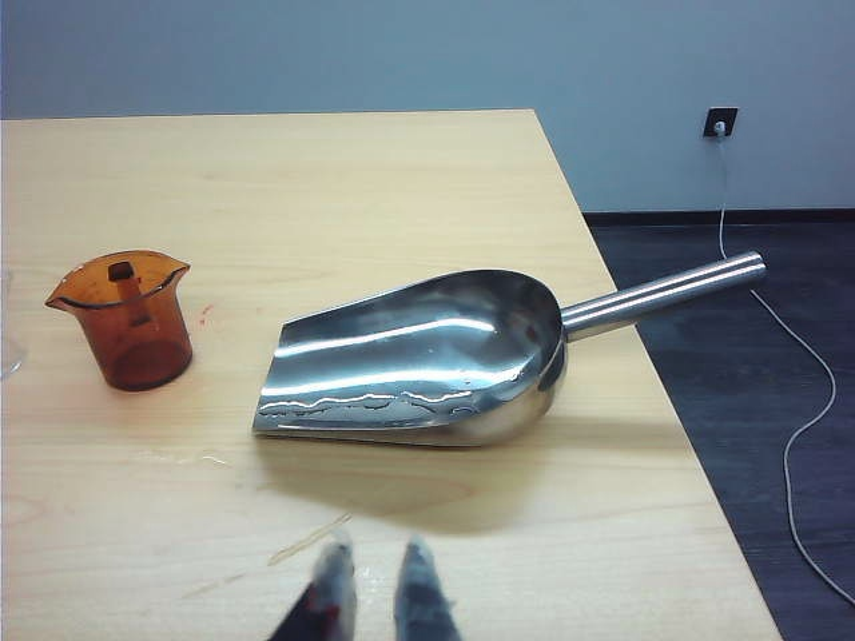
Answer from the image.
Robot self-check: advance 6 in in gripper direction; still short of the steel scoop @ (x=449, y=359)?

yes

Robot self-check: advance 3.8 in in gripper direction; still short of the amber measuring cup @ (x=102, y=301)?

yes

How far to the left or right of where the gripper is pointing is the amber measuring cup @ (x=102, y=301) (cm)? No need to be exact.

Just about 18 cm left.

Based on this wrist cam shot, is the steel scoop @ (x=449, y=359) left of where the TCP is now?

no

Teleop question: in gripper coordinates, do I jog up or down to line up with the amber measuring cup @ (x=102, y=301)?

It's down in the gripper's frame.

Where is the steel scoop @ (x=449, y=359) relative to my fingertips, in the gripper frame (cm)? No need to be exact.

It's 1 cm right, 11 cm down and 21 cm forward.

